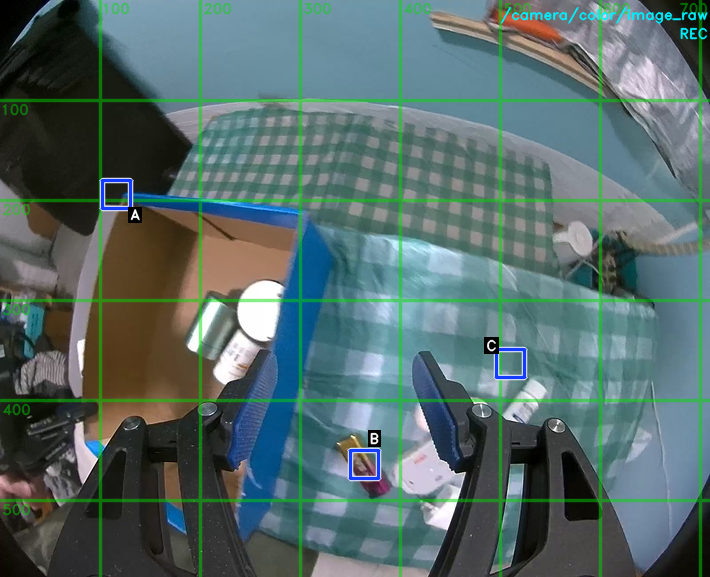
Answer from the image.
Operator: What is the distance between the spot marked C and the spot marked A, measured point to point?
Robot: 124.4 centimetres
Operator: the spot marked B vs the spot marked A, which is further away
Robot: the spot marked A
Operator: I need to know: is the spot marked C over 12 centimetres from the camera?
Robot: yep
